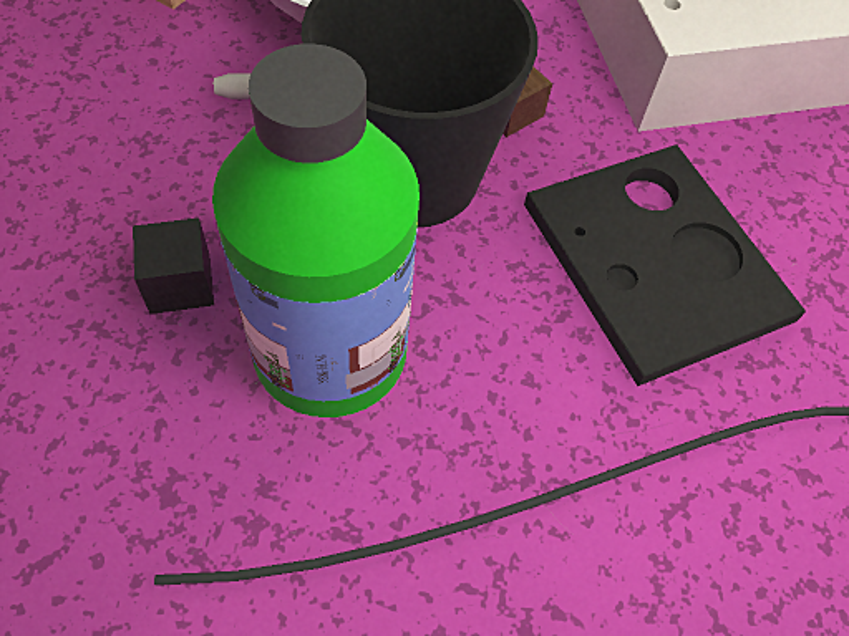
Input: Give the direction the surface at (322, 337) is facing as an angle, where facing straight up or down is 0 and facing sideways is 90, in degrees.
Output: 90°
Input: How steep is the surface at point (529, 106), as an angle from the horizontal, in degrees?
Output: 89°
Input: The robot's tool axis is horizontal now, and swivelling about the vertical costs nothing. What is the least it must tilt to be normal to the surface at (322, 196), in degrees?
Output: 33°
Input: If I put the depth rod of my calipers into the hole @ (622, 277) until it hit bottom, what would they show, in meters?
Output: 0.003 m
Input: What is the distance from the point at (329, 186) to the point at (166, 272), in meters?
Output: 0.120 m
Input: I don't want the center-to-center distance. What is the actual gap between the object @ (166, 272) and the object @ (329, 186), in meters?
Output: 0.020 m
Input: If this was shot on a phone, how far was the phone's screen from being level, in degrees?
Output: 31°
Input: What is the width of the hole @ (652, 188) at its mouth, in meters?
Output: 0.024 m
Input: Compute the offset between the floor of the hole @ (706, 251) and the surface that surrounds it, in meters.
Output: 0.004 m
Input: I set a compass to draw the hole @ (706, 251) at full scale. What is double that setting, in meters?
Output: 0.031 m
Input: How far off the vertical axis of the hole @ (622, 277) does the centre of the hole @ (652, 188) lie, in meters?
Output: 0.052 m
